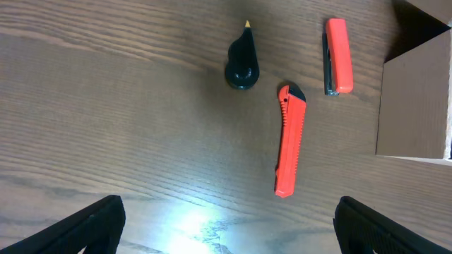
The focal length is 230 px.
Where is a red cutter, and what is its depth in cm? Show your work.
Pixel: (291, 96)
Endpoints: (289, 196), (292, 84)
Apparent size = sqrt((292 - 289)^2 + (196 - 84)^2) = 112 px
True size: about 14.9 cm
Distance from the camera = focal length * true size / apparent size = 230 * 14.9 / 112 = 30.6 cm
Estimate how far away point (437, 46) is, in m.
0.240
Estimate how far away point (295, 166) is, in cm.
30.3
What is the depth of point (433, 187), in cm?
31.9
